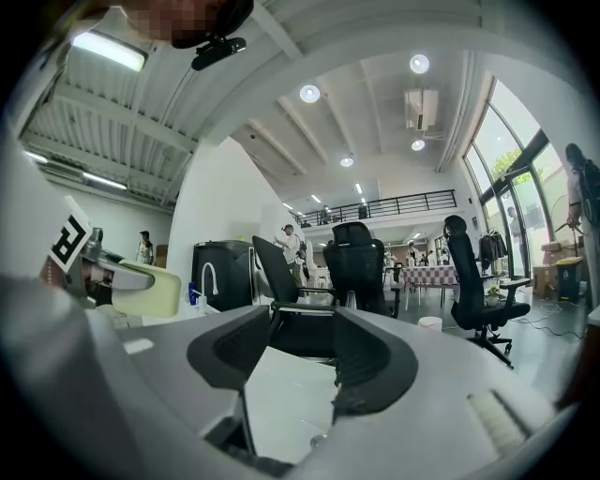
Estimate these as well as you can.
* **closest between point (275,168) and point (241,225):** point (241,225)
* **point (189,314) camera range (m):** 0.7
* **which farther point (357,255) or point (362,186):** point (362,186)
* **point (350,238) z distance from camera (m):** 1.0
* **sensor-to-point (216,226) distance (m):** 1.8
